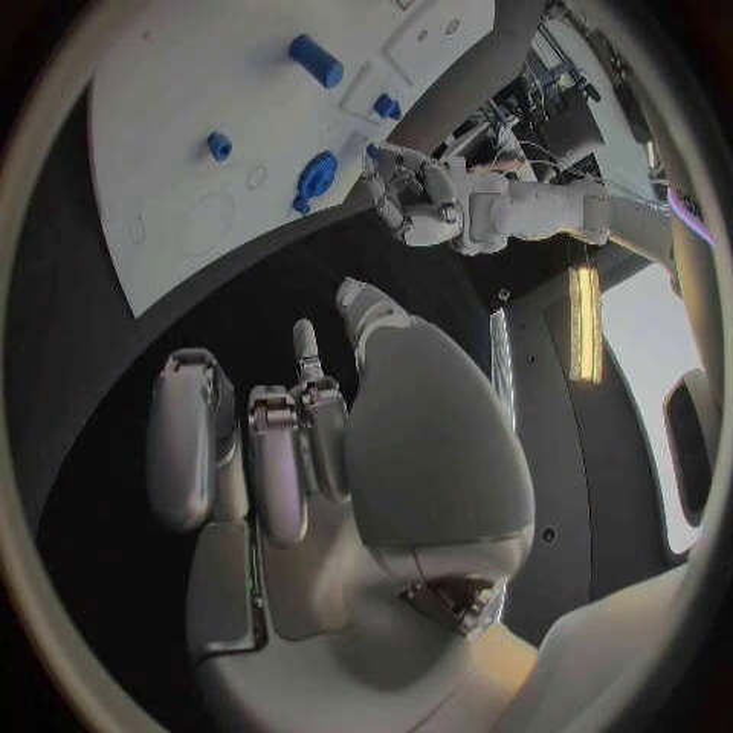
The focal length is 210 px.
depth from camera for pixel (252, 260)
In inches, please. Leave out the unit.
11.8
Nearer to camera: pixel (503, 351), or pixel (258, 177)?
pixel (258, 177)
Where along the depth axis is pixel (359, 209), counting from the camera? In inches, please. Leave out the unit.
22.1
